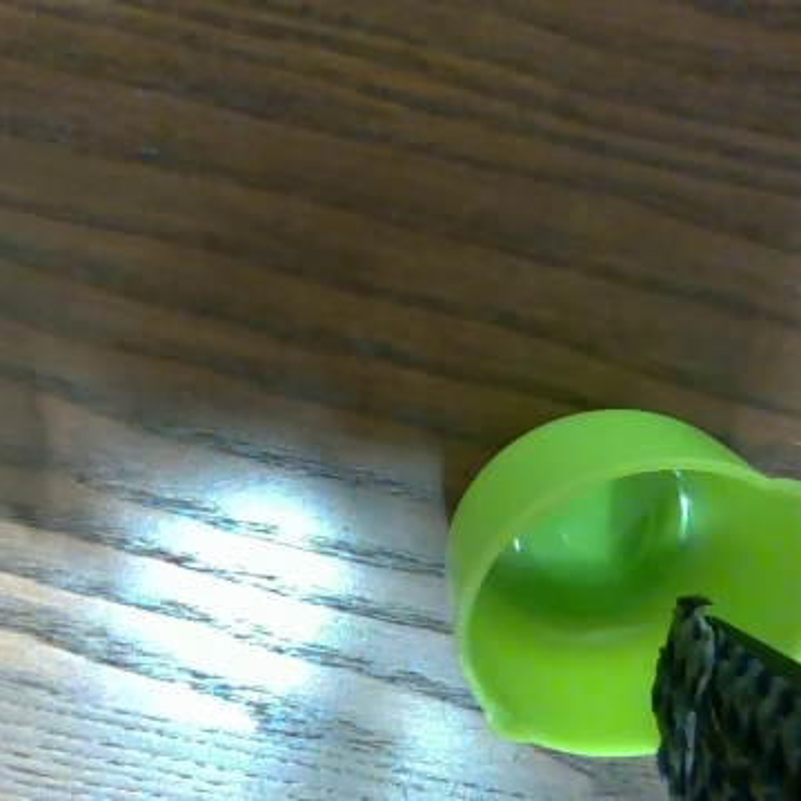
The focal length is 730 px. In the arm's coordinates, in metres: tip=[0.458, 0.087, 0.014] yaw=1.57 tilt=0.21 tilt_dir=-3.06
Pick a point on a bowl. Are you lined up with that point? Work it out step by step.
Bowl: at (619, 519)
Going straight down, the gripper lands at: (322, 575)
Error right in the picture ≈ 0.045 m
Error up in the picture ≈ 0.012 m
Picture right, in the arm's axes = (cos(yaw), sin(yaw)) = (cos(1.57), sin(1.57)) = (0.001, 1.000)
Picture up, in the arm's axes = (-sin(yaw), cos(yaw)) = (-1.000, 0.001)
Move = error right · picture right + error up · picture up = 0.045 · (0.001, 1.000) + 0.012 · (-1.000, 0.001) = (-0.012, 0.045) m
New position = tip + move = (0.458, 0.087) + (-0.012, 0.045) = (0.446, 0.132) m
Length of the move = √((-0.012)² + 0.045²) = 0.047 m
Lined up (within 0.02 m)? 0.047 ≥ 0.02, so no
